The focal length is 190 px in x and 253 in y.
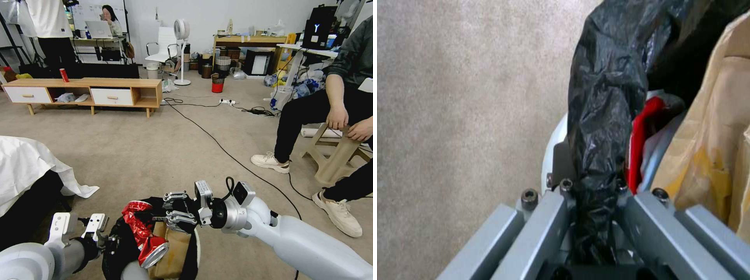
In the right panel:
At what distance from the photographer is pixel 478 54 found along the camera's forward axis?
513 mm

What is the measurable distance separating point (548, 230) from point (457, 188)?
45.1cm

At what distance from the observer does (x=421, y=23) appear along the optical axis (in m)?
0.49

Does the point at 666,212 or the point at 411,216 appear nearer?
the point at 666,212

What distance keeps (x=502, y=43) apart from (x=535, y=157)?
0.845 feet

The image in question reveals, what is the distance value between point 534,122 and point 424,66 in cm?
29.4

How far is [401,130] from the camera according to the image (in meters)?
0.44

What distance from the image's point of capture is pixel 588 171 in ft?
0.31

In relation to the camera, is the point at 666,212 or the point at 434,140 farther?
the point at 434,140

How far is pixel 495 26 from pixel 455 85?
168 millimetres

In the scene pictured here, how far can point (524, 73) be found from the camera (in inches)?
21.13

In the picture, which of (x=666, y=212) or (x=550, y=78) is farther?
(x=550, y=78)

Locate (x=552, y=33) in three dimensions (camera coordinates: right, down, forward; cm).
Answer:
(-3.3, -24.5, 58.0)

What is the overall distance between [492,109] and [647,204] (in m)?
0.48

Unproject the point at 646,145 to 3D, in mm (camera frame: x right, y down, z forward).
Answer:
(75, 4, 171)

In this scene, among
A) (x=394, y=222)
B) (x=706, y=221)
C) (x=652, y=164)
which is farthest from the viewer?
(x=394, y=222)

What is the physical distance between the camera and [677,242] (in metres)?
0.07

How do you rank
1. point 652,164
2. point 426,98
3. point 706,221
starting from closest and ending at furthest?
point 706,221 → point 652,164 → point 426,98

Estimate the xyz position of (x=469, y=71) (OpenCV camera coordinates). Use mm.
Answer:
(-249, -137, 500)

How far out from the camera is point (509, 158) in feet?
1.61

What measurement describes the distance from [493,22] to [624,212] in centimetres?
57.1

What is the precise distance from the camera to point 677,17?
11.8cm

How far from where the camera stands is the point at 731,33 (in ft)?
0.41
